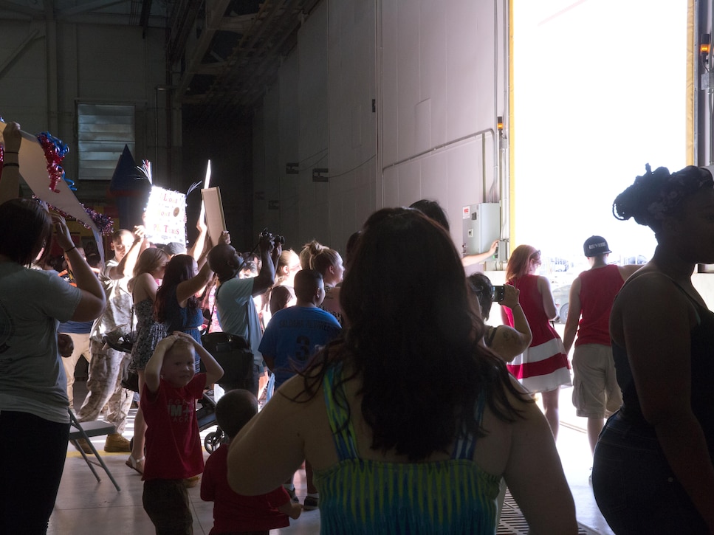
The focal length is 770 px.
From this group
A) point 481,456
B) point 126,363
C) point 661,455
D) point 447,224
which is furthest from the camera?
point 126,363

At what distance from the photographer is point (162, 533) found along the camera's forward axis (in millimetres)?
3349

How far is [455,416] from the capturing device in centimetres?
128

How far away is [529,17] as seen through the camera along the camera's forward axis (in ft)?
24.5

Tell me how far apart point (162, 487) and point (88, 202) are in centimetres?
1854

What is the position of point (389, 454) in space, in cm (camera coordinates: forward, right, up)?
(128, 5, -31)

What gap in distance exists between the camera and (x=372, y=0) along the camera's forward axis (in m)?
11.2

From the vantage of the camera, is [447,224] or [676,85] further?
[676,85]

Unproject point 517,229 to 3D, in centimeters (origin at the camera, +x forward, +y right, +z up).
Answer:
(761, 159, 37)

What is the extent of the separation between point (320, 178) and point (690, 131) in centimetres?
936

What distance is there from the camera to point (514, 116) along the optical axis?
24.6 feet

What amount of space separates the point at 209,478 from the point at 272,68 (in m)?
16.2

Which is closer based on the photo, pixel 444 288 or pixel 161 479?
pixel 444 288

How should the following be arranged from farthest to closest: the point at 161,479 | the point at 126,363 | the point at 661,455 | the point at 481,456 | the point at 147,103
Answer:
the point at 147,103
the point at 126,363
the point at 161,479
the point at 661,455
the point at 481,456

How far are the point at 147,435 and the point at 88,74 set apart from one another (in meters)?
18.5

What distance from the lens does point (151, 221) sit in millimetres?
7509

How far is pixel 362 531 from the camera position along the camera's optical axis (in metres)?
1.27

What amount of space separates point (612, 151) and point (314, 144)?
9.36 metres

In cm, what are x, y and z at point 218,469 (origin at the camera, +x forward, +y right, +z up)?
(282, -50, -74)

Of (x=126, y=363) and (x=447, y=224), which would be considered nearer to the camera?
(x=447, y=224)

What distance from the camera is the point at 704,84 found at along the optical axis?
17.0ft

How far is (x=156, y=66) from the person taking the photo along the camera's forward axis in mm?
20671

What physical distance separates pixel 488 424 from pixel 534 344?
4418mm
